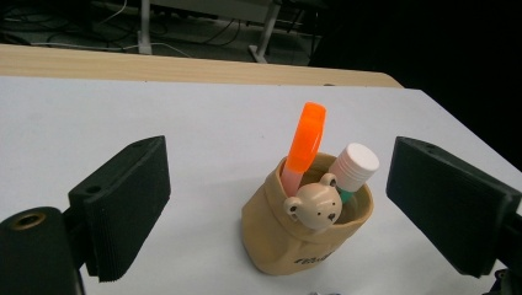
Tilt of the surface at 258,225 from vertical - 10°
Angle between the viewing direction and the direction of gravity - 48°
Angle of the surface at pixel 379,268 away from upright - 90°
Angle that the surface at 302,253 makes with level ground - 84°
